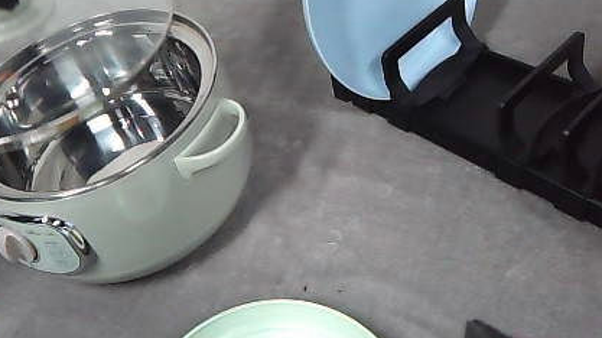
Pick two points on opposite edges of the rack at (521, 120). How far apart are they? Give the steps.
Actual size: about 12.9 cm
Opposite edges: (499, 178), (573, 33)
Size in the image = sqrt((573 - 499)^2 + (178 - 33)^2) = 163 px
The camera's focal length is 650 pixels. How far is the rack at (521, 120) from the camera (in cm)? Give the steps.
Depth = focal length * actual size / size in the image = 650 * 12.9 / 163 = 51.4 cm
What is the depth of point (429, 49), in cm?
63.4
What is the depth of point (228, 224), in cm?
60.2
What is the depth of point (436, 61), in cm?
63.5
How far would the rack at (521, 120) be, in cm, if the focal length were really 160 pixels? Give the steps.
Depth = focal length * actual size / size in the image = 160 * 12.9 / 163 = 12.7 cm
